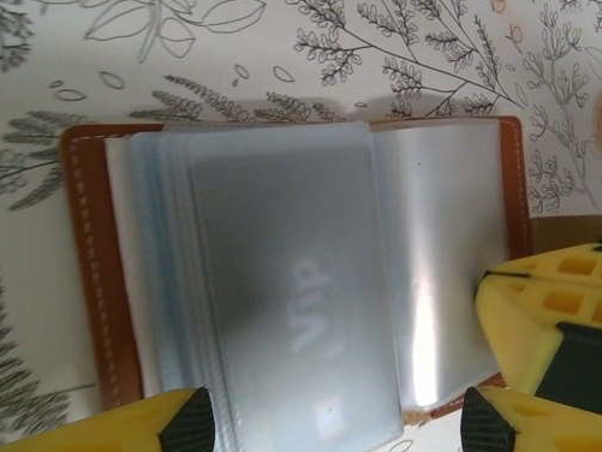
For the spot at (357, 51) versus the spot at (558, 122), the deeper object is the spot at (558, 122).
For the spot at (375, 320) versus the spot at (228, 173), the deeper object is the spot at (375, 320).
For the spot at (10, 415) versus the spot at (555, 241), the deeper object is the spot at (555, 241).
